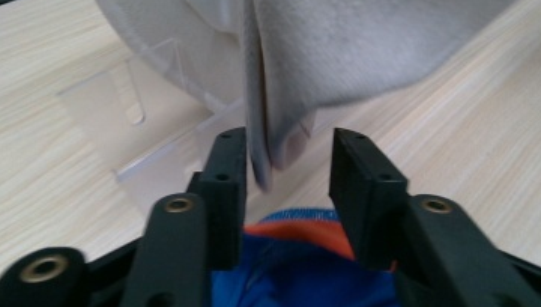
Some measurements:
Camera distance of the spot at (275, 255)? -> 16.1 cm
From where this photo was taken, how far away is the spot at (380, 265)? -> 8.6 cm
Find how much deeper the spot at (433, 133) is than the spot at (214, 103) in this image. -> 3.6 cm
Estimate the depth separation of the spot at (356, 276) relative to the spot at (104, 262). -> 9.2 cm
If I drew a straight line from the spot at (20, 211) to the spot at (214, 103), how long would it be? -> 13.3 cm
From the spot at (433, 133), how far is the spot at (356, 276)? -> 11.5 cm
The spot at (20, 211) is how far from the camera? -> 19.1 cm
